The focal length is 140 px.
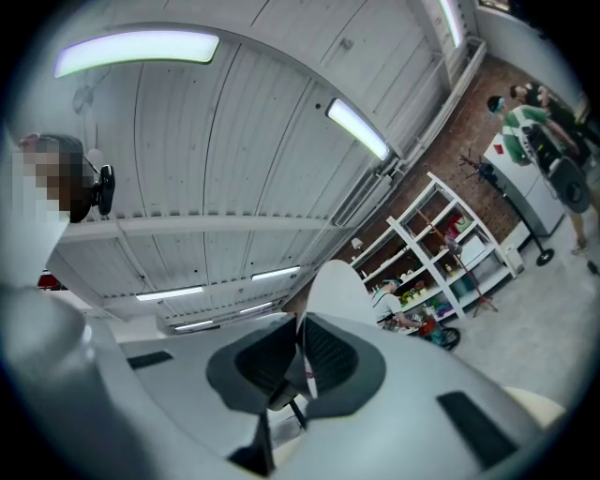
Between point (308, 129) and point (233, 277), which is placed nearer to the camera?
point (308, 129)

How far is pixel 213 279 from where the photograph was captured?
274.5 cm

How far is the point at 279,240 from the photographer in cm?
282.1

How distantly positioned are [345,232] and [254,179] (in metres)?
2.715

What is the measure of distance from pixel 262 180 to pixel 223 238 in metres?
1.112

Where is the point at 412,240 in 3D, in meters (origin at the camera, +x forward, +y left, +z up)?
(1.887, -1.679, 0.051)

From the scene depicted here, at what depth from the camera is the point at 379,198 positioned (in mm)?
2689

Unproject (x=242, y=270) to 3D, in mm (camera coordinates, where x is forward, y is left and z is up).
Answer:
(3023, 1420, -613)

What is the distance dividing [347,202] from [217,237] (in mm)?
2355

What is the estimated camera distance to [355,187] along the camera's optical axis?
2.370 meters

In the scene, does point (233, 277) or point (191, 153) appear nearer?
point (191, 153)

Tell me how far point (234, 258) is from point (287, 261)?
1.454 meters

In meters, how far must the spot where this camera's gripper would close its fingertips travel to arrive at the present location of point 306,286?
5.085

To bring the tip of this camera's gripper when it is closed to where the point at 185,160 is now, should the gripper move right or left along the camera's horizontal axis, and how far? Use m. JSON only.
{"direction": "left", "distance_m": 1.152}

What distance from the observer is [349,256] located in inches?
144.17

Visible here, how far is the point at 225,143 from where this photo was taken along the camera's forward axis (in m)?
1.095

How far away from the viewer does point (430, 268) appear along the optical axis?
1677 mm

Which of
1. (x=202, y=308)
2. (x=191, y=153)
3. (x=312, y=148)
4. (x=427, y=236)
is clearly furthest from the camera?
(x=202, y=308)

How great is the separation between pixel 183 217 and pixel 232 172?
2.649ft

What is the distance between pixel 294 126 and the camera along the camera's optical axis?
4.105 feet

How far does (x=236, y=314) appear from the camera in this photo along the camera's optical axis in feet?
14.176

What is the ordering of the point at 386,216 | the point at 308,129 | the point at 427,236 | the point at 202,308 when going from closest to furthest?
the point at 308,129 < the point at 427,236 < the point at 386,216 < the point at 202,308

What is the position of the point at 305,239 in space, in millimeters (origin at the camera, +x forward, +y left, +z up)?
(3269, -13, 96)

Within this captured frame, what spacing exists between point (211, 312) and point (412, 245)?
5612 millimetres

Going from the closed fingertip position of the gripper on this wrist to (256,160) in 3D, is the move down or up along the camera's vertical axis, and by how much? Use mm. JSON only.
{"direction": "up", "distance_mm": 982}

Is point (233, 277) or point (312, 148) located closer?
point (312, 148)

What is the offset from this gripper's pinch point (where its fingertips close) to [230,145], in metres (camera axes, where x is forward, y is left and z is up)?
(1.026, 0.731, 1.026)
